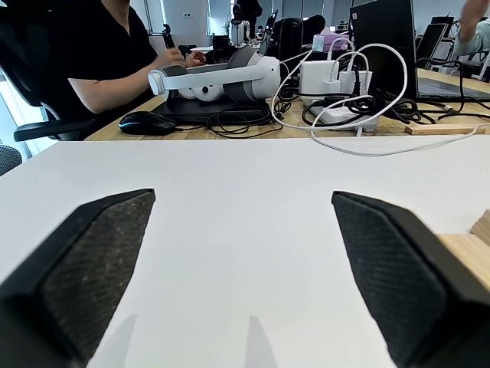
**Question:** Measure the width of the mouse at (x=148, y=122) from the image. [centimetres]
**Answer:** I'd estimate 5.0 centimetres.

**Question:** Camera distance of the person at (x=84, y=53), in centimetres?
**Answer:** 74.2 centimetres from the camera.

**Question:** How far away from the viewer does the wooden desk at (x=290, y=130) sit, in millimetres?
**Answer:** Somewhere near 463 millimetres.

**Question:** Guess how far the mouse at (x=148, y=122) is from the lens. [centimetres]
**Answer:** That's 46.7 centimetres.

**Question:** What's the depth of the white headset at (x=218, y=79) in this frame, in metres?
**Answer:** Estimated at 0.505 metres.

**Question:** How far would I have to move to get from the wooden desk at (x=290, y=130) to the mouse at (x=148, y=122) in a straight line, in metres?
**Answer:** About 0.286 metres.

